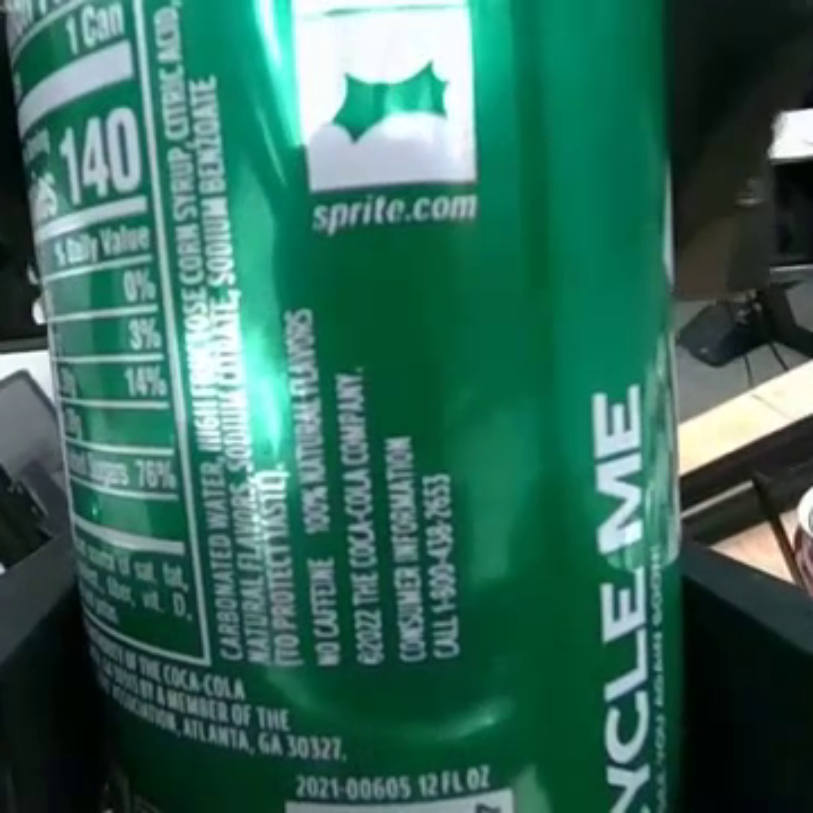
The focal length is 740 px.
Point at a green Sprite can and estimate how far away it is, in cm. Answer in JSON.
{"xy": [348, 179], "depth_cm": 5.4}
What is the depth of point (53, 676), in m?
0.072
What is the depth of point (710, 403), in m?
2.325
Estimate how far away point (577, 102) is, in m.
0.056
